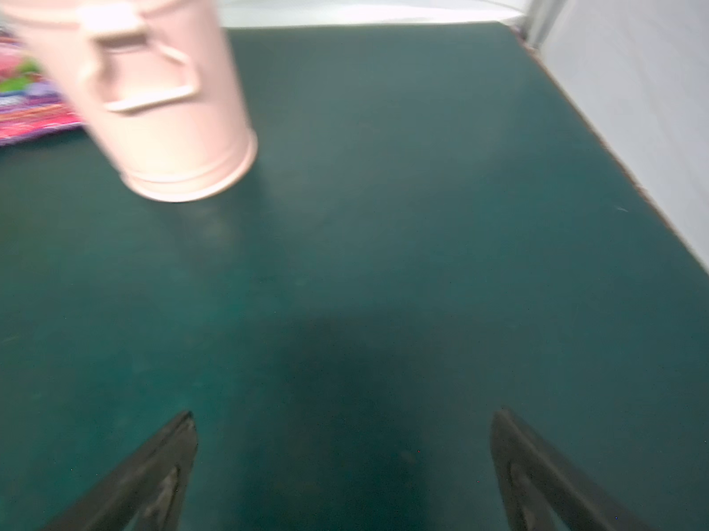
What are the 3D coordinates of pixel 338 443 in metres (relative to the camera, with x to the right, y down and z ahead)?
(-0.008, 0.079, 0.144)

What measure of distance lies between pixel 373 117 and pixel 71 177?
0.783 feet

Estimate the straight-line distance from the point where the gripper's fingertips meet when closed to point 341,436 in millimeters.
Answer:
57

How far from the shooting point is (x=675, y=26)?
0.783 feet

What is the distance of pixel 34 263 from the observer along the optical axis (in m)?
0.169

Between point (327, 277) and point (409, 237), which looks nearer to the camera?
point (327, 277)

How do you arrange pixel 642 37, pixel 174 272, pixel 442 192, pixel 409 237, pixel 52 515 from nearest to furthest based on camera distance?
pixel 52 515, pixel 174 272, pixel 409 237, pixel 442 192, pixel 642 37

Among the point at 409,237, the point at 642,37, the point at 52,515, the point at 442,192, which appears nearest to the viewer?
the point at 52,515

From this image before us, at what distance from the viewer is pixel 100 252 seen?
0.177 m

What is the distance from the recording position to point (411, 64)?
31.3 cm

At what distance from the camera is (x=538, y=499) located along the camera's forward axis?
7.0cm

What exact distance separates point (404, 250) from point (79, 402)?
0.192 m

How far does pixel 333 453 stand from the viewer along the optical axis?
0.141 metres

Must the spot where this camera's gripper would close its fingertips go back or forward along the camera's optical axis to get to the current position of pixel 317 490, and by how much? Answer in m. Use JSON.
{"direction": "forward", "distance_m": 0.038}

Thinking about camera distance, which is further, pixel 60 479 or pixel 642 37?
pixel 642 37

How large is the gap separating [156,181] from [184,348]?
0.108 m

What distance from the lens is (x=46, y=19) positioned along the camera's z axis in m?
0.118

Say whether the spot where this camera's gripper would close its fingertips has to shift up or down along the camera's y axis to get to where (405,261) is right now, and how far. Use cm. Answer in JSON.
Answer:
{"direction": "up", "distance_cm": 5.2}

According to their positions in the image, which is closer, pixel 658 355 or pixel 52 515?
pixel 52 515

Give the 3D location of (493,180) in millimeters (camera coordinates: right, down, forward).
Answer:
(109, -63, 241)

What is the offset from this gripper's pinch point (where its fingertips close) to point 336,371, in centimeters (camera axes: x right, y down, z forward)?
(-0.5, 0.3, 6.3)

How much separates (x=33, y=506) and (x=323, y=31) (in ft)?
1.373

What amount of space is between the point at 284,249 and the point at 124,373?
0.344 ft

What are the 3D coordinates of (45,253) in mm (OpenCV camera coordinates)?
(-190, -7, 173)

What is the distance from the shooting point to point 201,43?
146 millimetres

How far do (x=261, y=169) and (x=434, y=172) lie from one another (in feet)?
0.440

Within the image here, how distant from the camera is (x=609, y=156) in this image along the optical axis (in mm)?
278
